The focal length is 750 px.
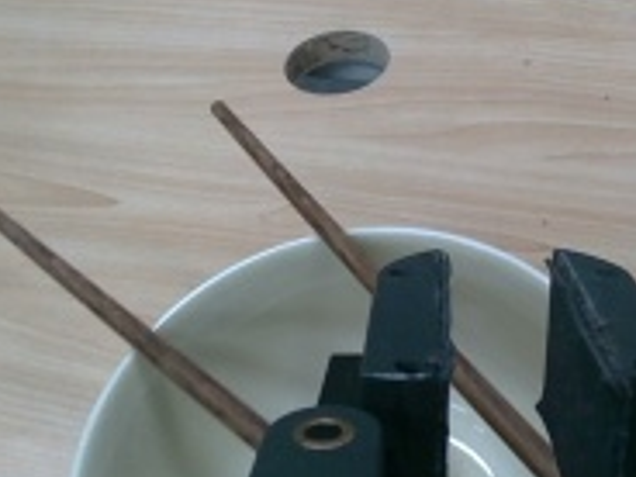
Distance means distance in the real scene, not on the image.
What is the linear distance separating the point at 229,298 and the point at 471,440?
7.6 centimetres

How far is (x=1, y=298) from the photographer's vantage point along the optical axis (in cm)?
29.9

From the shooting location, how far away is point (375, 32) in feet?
1.214

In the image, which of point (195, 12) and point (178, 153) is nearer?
point (178, 153)

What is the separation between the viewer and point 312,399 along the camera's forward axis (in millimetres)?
212

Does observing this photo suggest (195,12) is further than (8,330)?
Yes

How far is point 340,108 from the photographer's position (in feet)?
1.104

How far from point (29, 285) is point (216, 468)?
0.449ft

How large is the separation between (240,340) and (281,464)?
0.434ft

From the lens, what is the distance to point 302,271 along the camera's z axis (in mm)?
196

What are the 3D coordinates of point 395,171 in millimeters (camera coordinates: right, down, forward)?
(33, -27, 305)

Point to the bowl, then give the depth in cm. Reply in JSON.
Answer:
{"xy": [219, 354], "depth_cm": 19.6}

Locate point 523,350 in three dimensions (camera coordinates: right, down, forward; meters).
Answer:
(0.053, 0.029, 0.185)

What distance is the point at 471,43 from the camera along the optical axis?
352mm

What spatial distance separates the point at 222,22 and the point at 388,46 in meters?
0.091

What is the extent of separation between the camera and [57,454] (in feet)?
0.816

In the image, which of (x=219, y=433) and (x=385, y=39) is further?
(x=385, y=39)

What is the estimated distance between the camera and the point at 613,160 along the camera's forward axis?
28.7cm
